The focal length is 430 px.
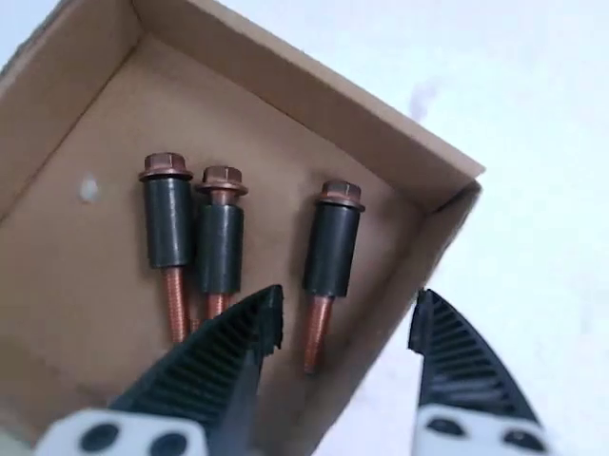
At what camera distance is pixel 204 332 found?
10.3 cm

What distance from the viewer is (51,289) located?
0.166 meters

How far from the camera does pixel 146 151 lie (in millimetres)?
172

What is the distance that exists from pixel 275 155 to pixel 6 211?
10.7 cm

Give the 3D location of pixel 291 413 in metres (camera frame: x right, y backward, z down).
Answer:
(-0.009, -0.161, 0.069)

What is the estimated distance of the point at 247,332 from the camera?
0.353 feet

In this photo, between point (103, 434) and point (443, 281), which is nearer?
point (103, 434)

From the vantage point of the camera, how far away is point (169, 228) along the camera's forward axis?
0.154 m

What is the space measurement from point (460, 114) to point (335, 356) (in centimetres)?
10.8

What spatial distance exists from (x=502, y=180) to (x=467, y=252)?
0.032m

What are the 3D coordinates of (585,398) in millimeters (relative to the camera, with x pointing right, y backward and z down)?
(102, -161, 64)

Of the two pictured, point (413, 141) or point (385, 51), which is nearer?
point (413, 141)

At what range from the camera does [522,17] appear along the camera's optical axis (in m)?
0.177

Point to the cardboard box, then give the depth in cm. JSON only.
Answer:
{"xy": [313, 110], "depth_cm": 15.6}

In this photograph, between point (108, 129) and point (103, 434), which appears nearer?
point (103, 434)

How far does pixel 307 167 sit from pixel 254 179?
2.2 centimetres

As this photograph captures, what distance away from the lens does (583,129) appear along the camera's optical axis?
172 mm

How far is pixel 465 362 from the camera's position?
0.310ft
